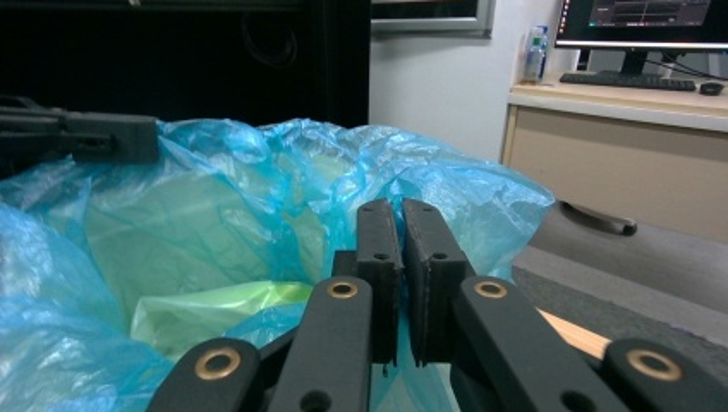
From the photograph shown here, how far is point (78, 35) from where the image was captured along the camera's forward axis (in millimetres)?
1047

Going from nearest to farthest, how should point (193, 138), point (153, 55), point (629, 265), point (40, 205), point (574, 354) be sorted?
point (574, 354), point (40, 205), point (193, 138), point (153, 55), point (629, 265)

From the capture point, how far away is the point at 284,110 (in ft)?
5.417

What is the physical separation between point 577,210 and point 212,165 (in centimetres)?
219.5

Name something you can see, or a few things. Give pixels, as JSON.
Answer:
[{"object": "blue film", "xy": [241, 172]}]

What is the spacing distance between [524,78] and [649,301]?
97.1cm

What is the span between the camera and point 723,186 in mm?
1115

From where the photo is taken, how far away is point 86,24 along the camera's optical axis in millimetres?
1051

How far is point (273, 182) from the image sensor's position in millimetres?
214

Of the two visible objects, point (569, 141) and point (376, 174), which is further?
point (569, 141)

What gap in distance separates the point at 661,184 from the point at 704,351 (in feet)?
1.803

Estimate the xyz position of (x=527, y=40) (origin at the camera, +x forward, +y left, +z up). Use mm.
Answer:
(1373, -610, 613)

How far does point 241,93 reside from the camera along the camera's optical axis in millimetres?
1484

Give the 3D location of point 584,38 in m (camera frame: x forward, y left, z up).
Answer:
(1.539, -0.921, 0.696)

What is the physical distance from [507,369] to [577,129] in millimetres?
1511

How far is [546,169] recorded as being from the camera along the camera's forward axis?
1.460 m

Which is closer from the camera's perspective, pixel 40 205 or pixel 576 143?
pixel 40 205

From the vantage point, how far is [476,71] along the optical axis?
1476 mm
